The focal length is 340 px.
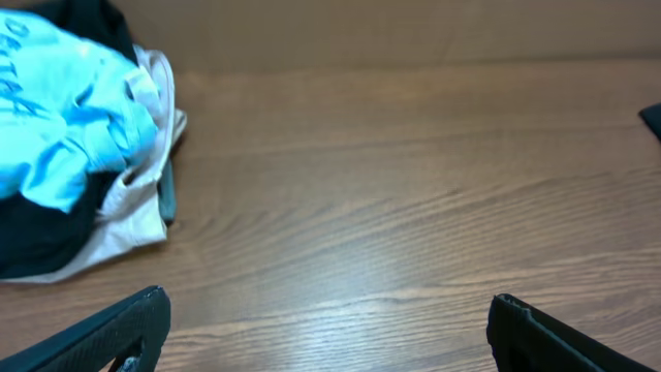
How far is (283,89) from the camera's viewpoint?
1.710 ft

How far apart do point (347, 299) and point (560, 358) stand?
0.32m

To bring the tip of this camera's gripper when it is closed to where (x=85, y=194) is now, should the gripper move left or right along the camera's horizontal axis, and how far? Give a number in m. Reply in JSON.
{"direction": "left", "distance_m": 0.209}

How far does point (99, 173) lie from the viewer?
0.29 meters

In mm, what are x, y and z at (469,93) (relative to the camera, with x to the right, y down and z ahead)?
(237, -160, 573)

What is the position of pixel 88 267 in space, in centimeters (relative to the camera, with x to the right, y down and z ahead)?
(-25.9, 8.5, 35.4)

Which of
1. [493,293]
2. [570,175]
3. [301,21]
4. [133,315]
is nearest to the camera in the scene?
[133,315]

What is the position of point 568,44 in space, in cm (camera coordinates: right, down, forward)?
(44.7, -26.8, 62.6)

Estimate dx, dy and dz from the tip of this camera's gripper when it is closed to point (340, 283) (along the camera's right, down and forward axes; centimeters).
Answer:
(1.1, 7.6, 28.7)

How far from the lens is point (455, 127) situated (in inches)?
20.80

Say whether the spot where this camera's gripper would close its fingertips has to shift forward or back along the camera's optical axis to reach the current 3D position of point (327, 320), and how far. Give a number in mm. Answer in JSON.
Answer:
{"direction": "forward", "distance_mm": 265}

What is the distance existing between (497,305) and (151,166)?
33.7 centimetres

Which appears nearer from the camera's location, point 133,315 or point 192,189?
point 133,315

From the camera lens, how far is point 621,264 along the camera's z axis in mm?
444

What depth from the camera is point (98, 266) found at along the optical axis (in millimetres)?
356

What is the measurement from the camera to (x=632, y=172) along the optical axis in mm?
531

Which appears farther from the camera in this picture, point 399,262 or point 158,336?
point 399,262

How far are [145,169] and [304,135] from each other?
0.706ft

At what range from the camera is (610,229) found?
46.9cm

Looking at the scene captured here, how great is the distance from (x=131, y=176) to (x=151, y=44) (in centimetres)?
22.7

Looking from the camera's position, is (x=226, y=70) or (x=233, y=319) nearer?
(x=233, y=319)

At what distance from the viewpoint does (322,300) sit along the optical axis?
37.0cm

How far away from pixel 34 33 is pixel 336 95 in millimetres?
359

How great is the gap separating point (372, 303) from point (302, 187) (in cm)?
16.6

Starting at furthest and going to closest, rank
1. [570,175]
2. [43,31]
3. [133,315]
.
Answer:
[570,175] → [43,31] → [133,315]

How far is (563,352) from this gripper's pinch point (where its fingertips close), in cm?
5.5

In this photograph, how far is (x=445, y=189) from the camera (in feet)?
1.53
